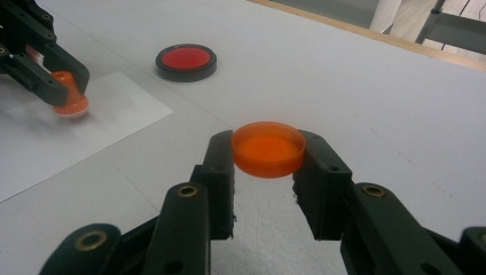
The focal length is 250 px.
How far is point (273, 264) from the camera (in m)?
0.139
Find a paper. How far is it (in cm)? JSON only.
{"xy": [47, 141], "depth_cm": 19.8}
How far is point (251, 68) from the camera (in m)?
0.298
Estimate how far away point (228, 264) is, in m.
0.138
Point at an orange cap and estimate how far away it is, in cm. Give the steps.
Location: (75, 109)
Edges: (69, 72), (71, 116)
Size in pixels = √((71 − 69)² + (116 − 72)²) = 44 px
Physical size ≈ 3.6 cm
Depth = focal length × physical size / size in pixels = 250 × 3.6 / 44 = 20.5 cm
